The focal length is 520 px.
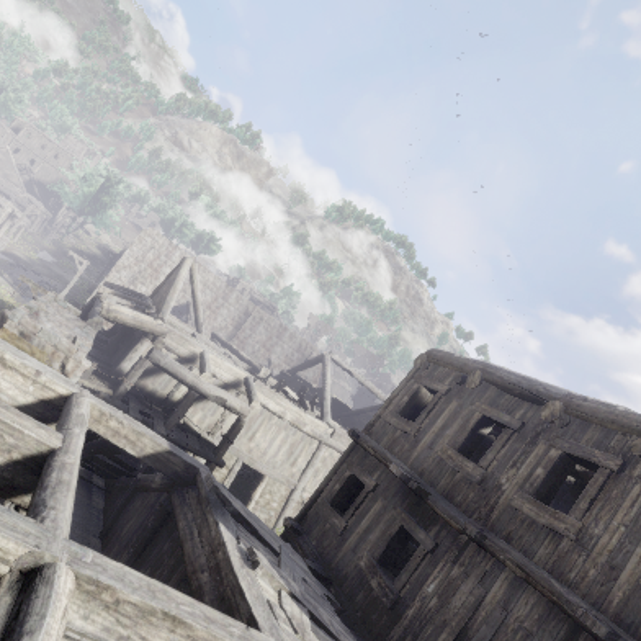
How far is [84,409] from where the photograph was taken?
7724 millimetres

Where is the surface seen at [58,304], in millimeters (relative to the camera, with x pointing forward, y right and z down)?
(17780, -9306, -523)

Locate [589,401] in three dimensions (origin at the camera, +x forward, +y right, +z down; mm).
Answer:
(9335, 4535, 1386)

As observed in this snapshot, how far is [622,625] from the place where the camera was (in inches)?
273

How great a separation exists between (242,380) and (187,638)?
18.1 meters

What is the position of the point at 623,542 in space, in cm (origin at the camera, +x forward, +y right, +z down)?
(751, 408, 302)

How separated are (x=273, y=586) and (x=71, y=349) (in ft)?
28.7

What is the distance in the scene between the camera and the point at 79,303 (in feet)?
137

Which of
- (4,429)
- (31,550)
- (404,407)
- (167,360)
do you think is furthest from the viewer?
(167,360)

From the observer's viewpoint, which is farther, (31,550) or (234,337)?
(234,337)

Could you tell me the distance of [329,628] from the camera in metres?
7.19

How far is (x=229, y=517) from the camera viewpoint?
795 centimetres

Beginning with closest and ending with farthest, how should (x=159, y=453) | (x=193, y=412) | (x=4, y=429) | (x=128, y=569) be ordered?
(x=128, y=569) < (x=4, y=429) < (x=159, y=453) < (x=193, y=412)

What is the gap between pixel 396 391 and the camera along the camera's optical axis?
13.7m

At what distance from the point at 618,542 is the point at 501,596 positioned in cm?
189

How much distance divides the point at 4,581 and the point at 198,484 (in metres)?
4.87

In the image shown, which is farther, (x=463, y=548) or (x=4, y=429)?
(x=463, y=548)

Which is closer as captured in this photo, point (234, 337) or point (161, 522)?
point (161, 522)

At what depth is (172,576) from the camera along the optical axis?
7709 millimetres

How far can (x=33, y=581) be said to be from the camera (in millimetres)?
3969

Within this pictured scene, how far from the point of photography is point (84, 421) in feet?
24.5

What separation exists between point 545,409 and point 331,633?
5411 mm

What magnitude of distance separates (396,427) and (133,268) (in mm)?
27396
